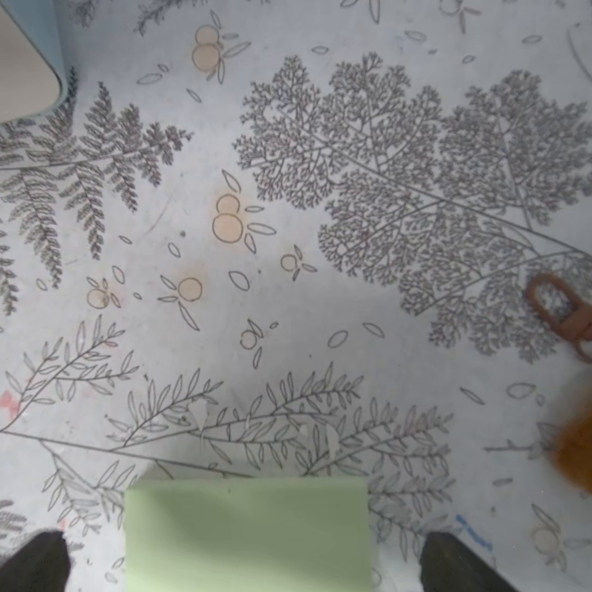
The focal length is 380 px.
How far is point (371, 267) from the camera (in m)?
0.130
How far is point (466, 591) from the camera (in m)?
0.078
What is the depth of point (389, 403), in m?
0.127
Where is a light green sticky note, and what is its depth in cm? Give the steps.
Position in the image: (250, 590)
Edge pixels: (127, 581), (371, 576)
Apparent size = √((371 - 127)² + (581 - 576)²) = 244 px
Real size ≈ 7.2 cm
Distance from the camera = focal length × real size / apparent size = 380 × 7.2 / 244 = 11.2 cm
